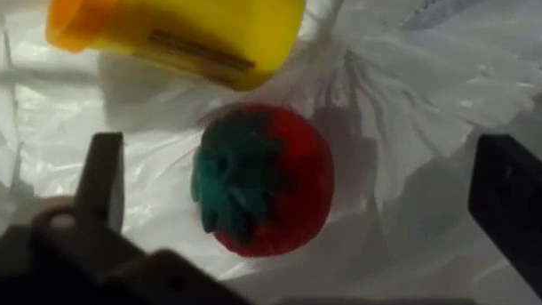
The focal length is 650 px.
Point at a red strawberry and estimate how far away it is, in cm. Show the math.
Location: (264, 158)
Opposite edges: (263, 106), (263, 256)
Size in the image = 256 - 106 = 150 px
Real size ~ 4.4 cm
Distance = focal length * real size / size in the image = 650 * 4.4 / 150 = 19.1 cm
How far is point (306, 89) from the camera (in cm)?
21.0
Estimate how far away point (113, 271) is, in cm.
9.4
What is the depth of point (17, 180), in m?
0.22
